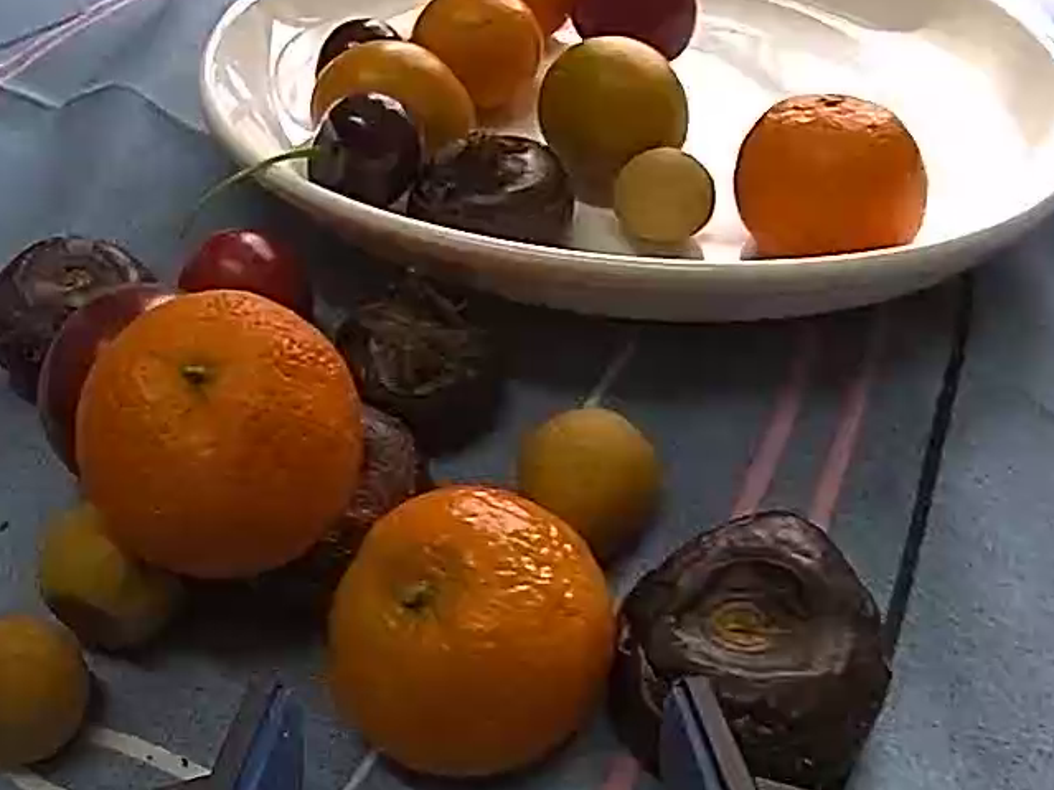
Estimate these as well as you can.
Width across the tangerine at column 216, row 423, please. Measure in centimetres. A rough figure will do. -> I'd put it at 4 centimetres.
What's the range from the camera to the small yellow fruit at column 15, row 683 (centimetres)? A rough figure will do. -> 14 centimetres or so.
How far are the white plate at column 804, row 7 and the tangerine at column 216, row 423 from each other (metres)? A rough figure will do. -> Best guess: 0.29 metres.
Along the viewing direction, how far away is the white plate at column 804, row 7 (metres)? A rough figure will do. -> Estimated at 0.33 metres.
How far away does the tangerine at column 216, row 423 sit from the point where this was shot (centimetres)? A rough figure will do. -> Maybe 14 centimetres.
